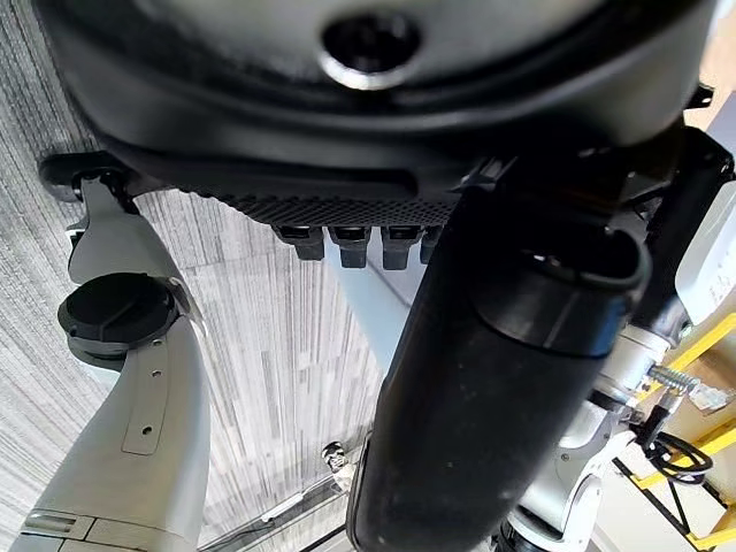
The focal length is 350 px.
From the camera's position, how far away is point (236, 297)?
0.820 metres

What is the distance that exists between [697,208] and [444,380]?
26.9 centimetres

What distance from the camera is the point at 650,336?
246 millimetres

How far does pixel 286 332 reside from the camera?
95.6cm

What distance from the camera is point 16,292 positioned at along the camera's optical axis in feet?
2.037

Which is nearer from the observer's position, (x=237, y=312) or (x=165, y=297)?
(x=165, y=297)

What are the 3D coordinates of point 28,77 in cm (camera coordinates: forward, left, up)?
(45.9, 48.9, 29.0)

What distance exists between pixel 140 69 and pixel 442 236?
4.9 cm

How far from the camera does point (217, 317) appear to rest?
82.8cm

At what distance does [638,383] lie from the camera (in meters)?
0.249

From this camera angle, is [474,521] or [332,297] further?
[332,297]

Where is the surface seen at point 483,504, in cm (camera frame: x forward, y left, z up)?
(7.4, -2.1, -4.5)

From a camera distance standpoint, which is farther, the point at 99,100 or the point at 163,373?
the point at 163,373

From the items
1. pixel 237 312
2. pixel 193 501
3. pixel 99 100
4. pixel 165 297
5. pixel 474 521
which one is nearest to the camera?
pixel 99 100

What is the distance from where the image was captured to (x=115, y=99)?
0.047 metres

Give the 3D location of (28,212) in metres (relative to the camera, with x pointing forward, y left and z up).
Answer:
(0.560, 0.584, 0.127)

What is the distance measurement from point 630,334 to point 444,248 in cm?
25.2

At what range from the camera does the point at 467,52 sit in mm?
42

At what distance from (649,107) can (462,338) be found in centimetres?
4.2

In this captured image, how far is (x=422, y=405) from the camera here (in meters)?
0.065

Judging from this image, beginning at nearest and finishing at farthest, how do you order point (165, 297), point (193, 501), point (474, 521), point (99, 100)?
point (99, 100), point (474, 521), point (193, 501), point (165, 297)

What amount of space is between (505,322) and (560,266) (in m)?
0.011
